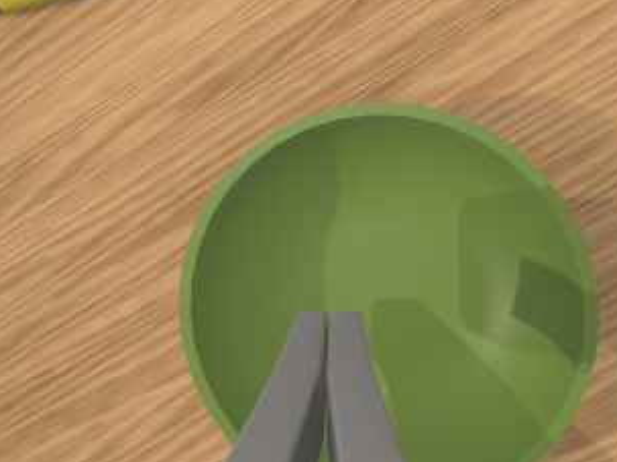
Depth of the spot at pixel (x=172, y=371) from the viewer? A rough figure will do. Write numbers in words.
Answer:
seven inches
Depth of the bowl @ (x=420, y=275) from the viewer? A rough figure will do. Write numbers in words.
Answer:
six inches
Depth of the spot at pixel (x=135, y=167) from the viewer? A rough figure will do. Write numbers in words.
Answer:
seven inches
